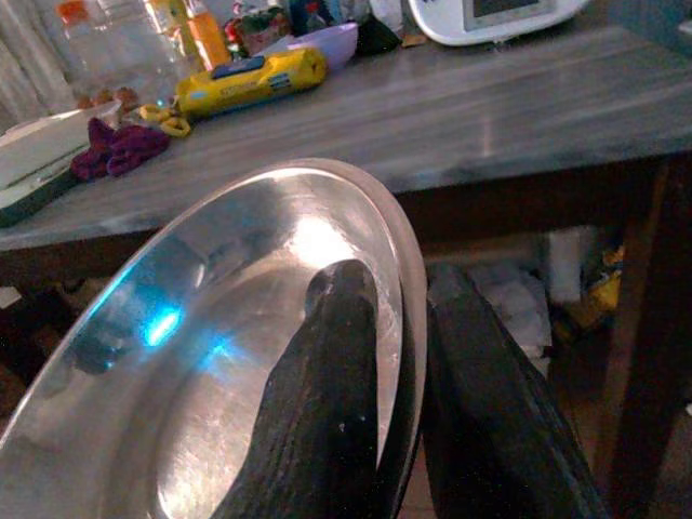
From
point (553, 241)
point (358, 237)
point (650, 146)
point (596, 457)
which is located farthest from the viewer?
point (553, 241)

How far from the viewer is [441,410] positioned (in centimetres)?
6.9

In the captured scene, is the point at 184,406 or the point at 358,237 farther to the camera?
the point at 184,406

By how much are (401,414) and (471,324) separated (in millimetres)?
19

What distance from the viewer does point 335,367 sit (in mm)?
66

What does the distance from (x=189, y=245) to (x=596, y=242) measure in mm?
852

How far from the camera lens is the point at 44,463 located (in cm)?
15.5

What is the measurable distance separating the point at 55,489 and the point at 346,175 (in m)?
0.15

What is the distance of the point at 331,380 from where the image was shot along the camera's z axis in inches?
2.50

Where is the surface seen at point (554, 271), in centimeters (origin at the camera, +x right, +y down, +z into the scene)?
(41.3, 3.4, 86.9)

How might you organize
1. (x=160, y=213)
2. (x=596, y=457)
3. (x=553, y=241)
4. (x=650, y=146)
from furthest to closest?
1. (x=553, y=241)
2. (x=596, y=457)
3. (x=160, y=213)
4. (x=650, y=146)

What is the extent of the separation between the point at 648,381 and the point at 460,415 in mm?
571

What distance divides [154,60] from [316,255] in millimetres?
991

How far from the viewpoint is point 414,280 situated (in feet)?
0.30

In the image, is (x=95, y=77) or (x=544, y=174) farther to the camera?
(x=95, y=77)

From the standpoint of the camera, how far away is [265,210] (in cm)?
17.3

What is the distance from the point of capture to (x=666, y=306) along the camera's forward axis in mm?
442

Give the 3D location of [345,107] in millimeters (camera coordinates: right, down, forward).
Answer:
(-1, -198, 591)

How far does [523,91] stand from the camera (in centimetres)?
48.1

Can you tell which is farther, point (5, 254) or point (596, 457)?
point (596, 457)

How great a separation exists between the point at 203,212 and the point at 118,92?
0.97 metres

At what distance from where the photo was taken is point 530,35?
0.68 metres

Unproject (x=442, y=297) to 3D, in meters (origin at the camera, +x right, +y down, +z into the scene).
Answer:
(0.018, 0.008, 0.082)
